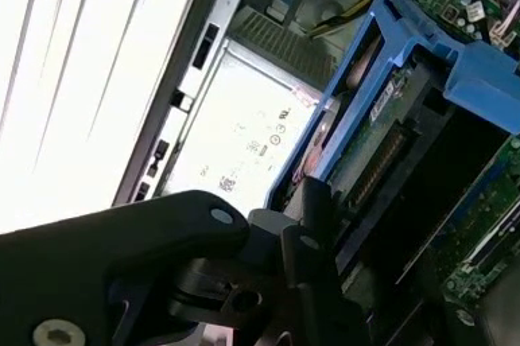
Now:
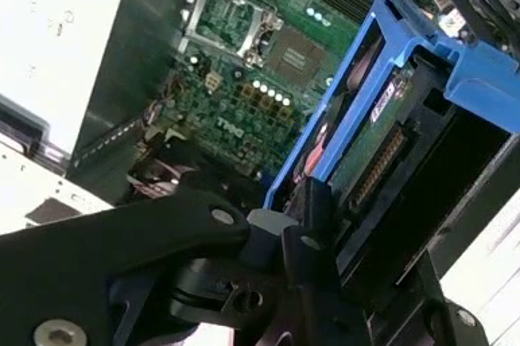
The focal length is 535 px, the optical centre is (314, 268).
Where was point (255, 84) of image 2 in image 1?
hidden
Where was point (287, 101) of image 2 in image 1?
hidden
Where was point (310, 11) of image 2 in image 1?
hidden
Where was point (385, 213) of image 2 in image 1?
moved
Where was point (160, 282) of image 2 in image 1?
on the gripper
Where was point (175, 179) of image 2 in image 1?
hidden
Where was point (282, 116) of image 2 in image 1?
hidden
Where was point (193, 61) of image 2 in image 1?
hidden
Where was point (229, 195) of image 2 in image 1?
hidden
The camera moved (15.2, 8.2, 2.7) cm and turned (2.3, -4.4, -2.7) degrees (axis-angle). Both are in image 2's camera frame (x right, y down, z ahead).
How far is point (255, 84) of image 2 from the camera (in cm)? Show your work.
Same point in image 1: hidden, so can't triangulate
Depth ≈ 45.5 cm
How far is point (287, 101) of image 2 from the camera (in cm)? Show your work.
Same point in image 1: hidden, so can't triangulate
Depth ≈ 45.9 cm
